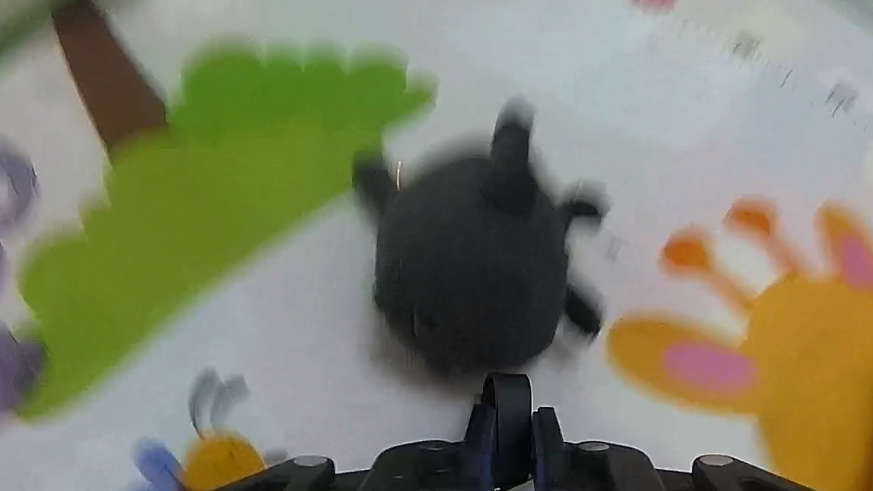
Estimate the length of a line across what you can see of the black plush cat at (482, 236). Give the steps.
True span ≈ 7.6 cm
Opposite edges: (453, 150), (526, 364)
Span in the image = √((526 − 453)² + (364 − 150)²) = 226 px
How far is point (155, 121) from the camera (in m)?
0.25
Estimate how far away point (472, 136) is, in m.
0.30
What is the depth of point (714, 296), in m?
0.24
